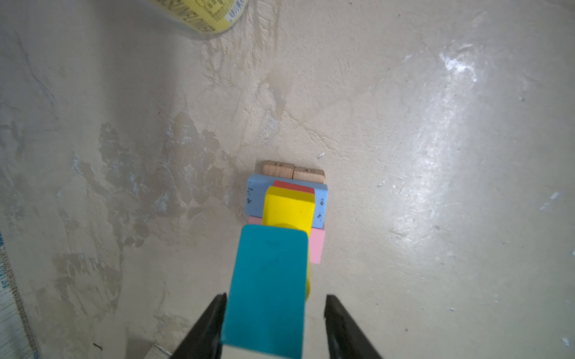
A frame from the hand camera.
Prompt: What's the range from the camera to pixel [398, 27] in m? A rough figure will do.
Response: 0.14 m

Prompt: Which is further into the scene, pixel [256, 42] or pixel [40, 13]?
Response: pixel [40, 13]

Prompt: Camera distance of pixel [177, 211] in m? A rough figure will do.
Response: 0.21 m

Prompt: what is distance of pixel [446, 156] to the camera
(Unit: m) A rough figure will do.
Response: 0.15 m

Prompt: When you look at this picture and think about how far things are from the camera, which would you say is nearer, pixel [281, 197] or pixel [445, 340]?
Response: pixel [281, 197]

